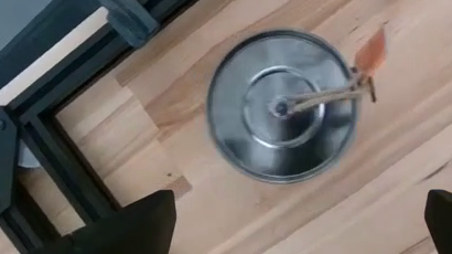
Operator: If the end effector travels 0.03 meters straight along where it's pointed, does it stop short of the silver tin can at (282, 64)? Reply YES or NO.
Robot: YES
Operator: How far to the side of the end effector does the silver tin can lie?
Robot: From here, 0.005 meters to the left.
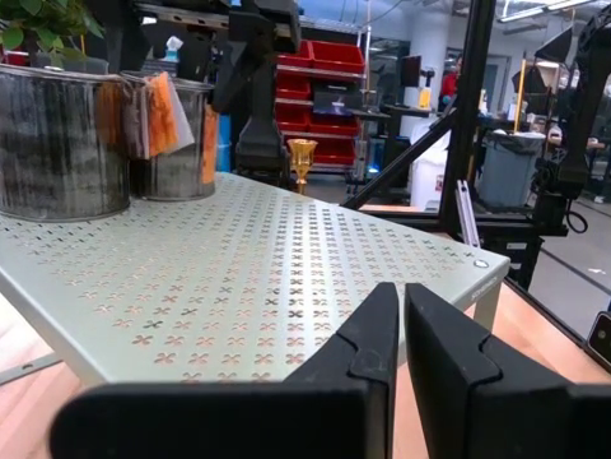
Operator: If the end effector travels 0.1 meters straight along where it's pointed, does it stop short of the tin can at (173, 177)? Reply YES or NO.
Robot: YES
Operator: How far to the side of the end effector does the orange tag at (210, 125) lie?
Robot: From here, 0.136 meters to the left.
